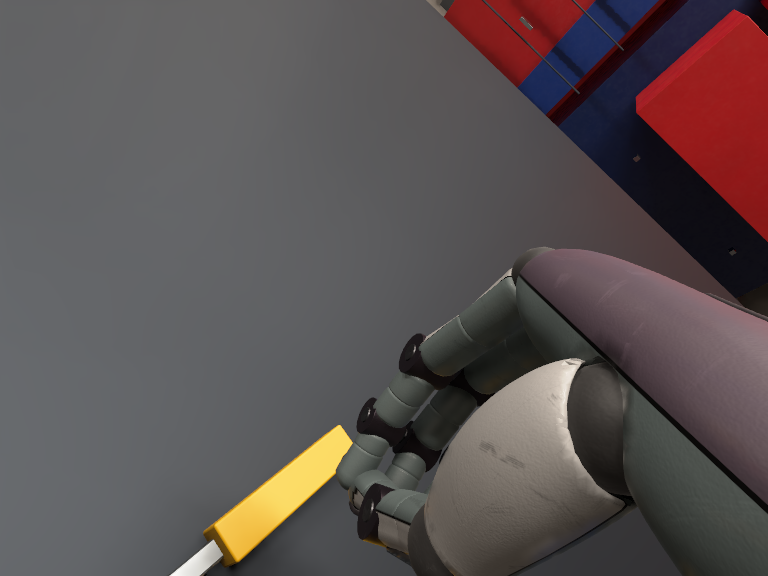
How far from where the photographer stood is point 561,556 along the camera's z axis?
1.667 ft

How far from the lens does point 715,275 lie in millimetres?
3238

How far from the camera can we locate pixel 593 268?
0.330 ft

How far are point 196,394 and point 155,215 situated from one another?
0.189 metres

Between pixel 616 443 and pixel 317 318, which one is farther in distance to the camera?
pixel 317 318

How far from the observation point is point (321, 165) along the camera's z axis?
2.141 feet

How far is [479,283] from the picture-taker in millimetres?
711

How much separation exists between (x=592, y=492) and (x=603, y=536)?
60.0cm

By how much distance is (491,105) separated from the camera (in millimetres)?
1186

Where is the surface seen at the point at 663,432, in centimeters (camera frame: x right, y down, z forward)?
(3.8, 2.0, 6.4)

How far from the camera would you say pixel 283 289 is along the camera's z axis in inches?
19.55

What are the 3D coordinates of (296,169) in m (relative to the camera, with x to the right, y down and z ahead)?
(-0.116, -0.158, 0.617)

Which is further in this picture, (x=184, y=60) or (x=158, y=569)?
(x=184, y=60)

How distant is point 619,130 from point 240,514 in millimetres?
3346

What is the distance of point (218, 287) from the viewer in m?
0.454

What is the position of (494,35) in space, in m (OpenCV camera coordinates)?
(0.764, -1.745, 3.207)

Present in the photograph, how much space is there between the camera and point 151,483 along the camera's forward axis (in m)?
0.335

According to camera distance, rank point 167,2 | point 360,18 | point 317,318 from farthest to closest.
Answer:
point 360,18, point 167,2, point 317,318

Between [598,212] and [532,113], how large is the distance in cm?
36.7

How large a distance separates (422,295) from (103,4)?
0.547 meters

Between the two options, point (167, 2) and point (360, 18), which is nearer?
point (167, 2)

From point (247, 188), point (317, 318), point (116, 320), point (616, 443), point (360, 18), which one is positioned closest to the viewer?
point (616, 443)

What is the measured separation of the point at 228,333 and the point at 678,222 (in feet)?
11.481
